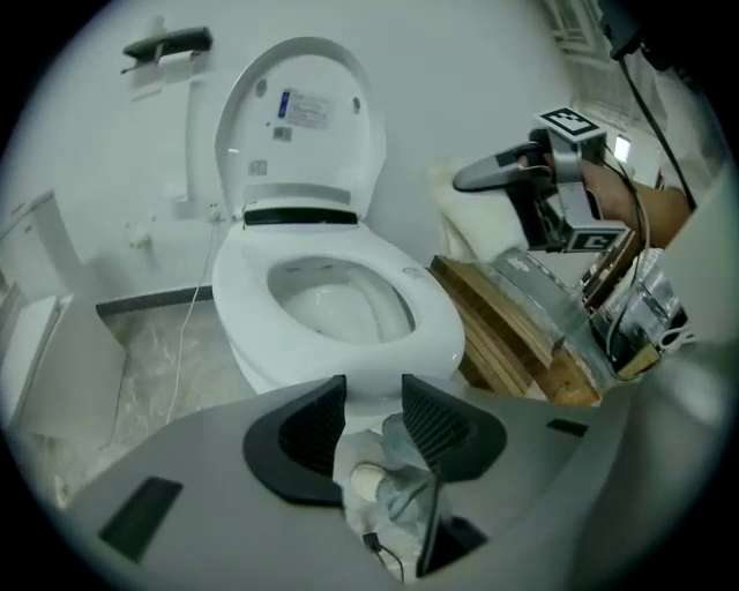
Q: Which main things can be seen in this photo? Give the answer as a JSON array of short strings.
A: ["toilet", "raised toilet lid", "gripper jaws", "handheld gripper with square markers", "white soft-looking item", "brown planks", "cables", "person's arm"]
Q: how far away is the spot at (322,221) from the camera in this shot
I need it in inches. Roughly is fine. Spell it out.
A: seventeen inches
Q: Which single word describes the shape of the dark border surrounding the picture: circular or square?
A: Circular
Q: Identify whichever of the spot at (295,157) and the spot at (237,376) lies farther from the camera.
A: the spot at (237,376)
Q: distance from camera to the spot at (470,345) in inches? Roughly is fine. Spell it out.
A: thirty-two inches
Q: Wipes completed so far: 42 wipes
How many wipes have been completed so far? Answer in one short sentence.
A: So far, 42 wipes have been completed.
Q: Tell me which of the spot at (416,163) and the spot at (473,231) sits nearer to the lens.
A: the spot at (473,231)
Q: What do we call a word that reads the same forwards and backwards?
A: A palindrome
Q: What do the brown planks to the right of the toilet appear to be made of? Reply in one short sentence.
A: They appear to be made of wood.
